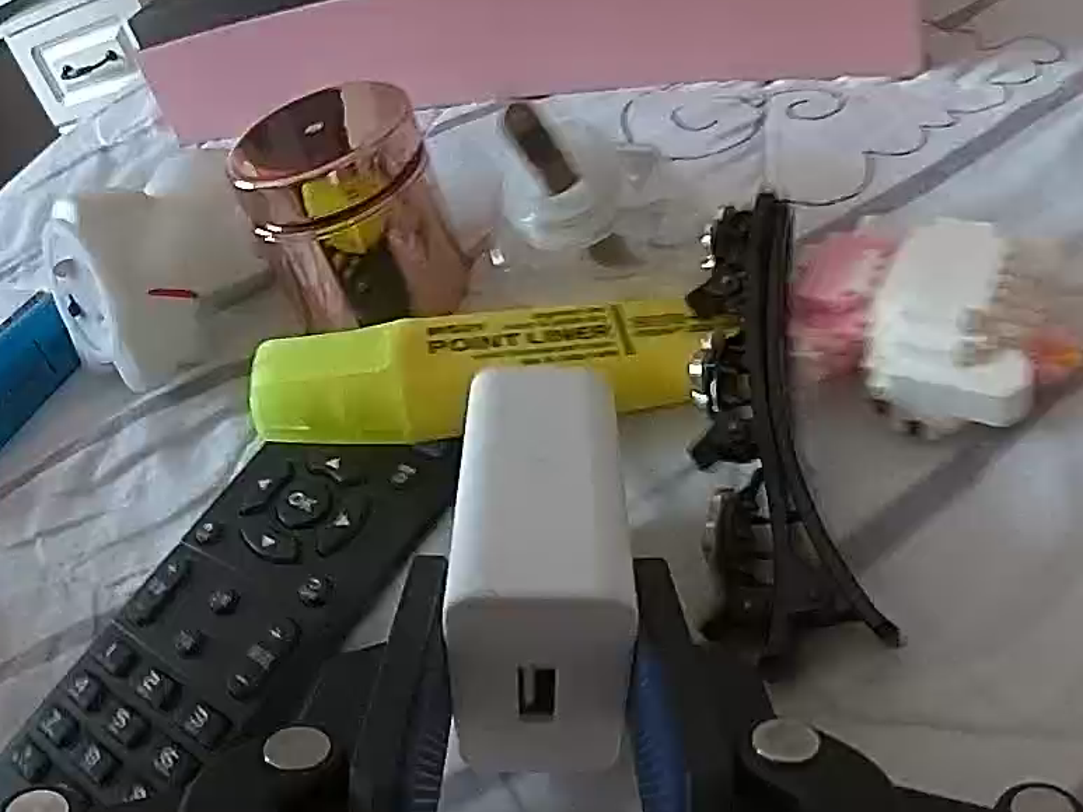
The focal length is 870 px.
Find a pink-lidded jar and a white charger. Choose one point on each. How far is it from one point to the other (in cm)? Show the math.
Pink-lidded jar: at (335, 177), depth ~ 17.6 cm
White charger: at (537, 612), depth ~ 9.8 cm
Gap in the image plane ~ 8.1 cm
Depth gap = 17.6 - 9.8 = 7.8 cm
Distance = sqrt(gap in the image plane**2 + depth gap**2) = sqrt(8.1**2 + 7.8**2) = 11.2 cm
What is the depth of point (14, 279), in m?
0.279
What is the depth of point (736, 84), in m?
0.250
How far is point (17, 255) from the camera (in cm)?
29.2
